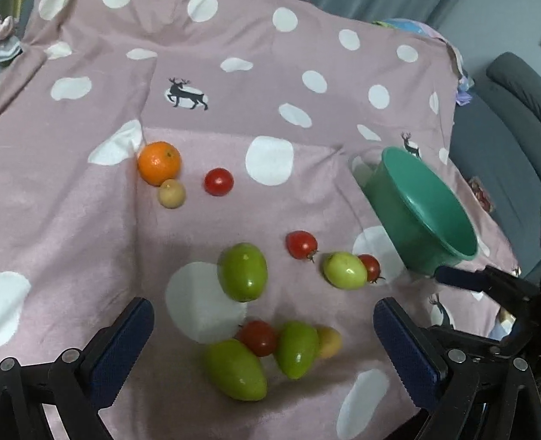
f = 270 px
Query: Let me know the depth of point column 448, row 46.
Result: Roughly 0.568 m.
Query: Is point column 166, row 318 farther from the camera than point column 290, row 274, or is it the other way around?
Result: Point column 290, row 274 is deeper.
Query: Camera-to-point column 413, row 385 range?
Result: Its depth is about 0.065 m.
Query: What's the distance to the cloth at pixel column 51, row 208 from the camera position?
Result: Estimated at 0.177 m.
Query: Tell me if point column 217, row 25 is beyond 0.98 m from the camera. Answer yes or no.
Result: No.
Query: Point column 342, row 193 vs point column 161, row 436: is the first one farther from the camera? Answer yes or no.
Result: Yes.
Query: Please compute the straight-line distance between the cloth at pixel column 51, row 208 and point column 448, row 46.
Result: My estimate is 1.020 m.
